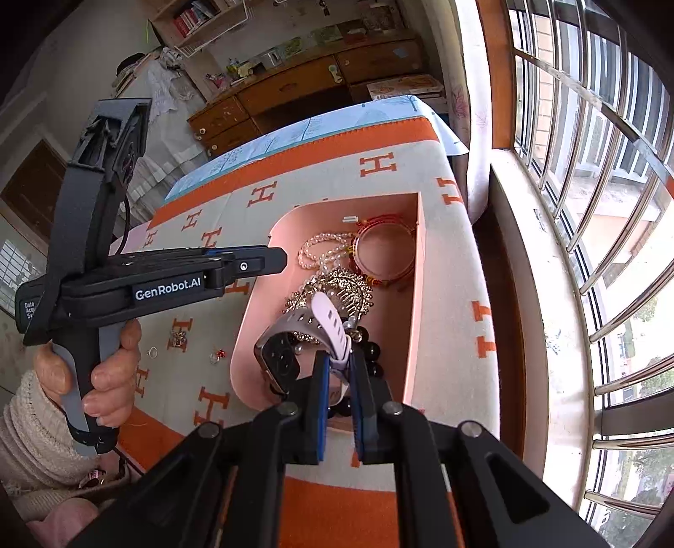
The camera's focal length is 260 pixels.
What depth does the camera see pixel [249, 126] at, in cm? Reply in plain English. In camera coordinates, pixel [249, 126] has a depth of 104.0 cm.
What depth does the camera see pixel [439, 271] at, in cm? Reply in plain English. In camera coordinates, pixel [439, 271] has a depth of 20.2 cm.
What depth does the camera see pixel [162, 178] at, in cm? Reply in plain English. In camera coordinates, pixel [162, 178] has a depth of 119.1 cm.
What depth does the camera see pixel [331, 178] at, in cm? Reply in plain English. In camera coordinates, pixel [331, 178] has a depth of 31.2 cm.
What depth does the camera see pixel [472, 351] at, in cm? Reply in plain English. In camera coordinates, pixel [472, 351] has a depth of 16.4 cm.
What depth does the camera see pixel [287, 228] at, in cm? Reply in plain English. In camera coordinates, pixel [287, 228] has a depth of 23.6 cm.
